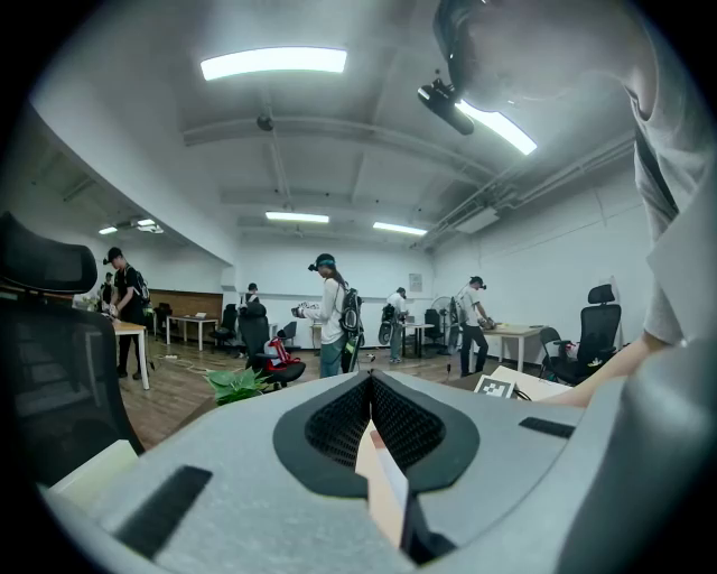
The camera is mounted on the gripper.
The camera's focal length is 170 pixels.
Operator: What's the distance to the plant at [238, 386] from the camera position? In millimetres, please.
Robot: 279
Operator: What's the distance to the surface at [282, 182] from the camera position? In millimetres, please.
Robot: 2693
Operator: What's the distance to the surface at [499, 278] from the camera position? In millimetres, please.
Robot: 2945
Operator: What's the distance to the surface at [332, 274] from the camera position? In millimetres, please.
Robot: 1557
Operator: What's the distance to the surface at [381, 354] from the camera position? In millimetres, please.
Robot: 3846
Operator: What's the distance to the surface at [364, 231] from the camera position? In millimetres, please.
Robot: 4314
